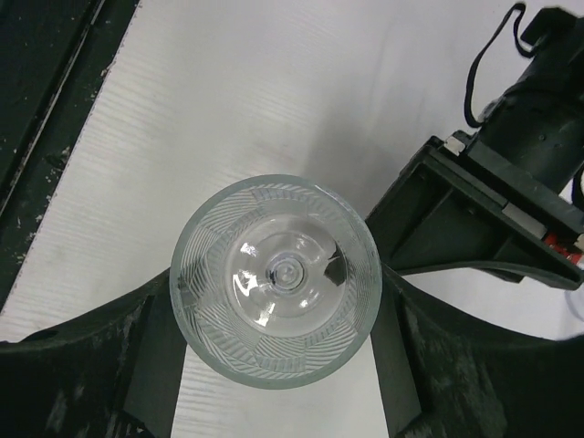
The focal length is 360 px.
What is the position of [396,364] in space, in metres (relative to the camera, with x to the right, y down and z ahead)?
(0.029, 0.041, 0.102)

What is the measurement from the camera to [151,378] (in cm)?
10.0

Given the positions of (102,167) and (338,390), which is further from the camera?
(338,390)

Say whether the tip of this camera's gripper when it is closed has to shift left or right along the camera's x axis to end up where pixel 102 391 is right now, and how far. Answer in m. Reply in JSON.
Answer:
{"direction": "left", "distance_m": 0.035}

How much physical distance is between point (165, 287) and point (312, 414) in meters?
0.218

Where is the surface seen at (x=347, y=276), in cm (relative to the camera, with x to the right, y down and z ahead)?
(2.0, 2.2, 13.8)

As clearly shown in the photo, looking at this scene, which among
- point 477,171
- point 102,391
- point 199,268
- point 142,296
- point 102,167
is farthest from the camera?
point 102,167

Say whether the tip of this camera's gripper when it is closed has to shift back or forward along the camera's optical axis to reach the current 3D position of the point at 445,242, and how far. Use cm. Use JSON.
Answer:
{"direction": "forward", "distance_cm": 2.3}

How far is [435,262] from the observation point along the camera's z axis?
173 mm

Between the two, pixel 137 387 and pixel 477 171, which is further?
pixel 477 171

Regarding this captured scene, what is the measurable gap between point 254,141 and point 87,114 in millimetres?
119

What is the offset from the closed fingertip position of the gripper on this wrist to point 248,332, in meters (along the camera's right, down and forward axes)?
(-0.011, 0.022, -0.017)

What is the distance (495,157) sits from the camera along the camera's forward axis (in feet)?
0.559

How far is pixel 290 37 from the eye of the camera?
0.984ft

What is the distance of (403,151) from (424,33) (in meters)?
0.124

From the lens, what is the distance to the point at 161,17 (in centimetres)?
26.8

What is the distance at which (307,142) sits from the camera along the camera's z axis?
11.69 inches

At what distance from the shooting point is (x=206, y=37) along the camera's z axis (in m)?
0.277

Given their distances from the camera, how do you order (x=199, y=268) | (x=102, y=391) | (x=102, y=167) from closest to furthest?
(x=102, y=391) < (x=199, y=268) < (x=102, y=167)

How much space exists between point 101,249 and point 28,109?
104 millimetres

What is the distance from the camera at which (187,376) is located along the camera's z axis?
0.831ft

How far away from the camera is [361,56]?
1.050 feet

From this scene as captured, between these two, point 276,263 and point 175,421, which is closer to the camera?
point 276,263

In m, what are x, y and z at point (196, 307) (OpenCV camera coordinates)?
(-0.034, 0.030, 0.124)

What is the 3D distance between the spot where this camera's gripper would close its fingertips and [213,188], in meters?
0.140

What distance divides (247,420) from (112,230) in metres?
0.169

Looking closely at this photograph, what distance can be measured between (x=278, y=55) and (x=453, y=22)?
194 millimetres
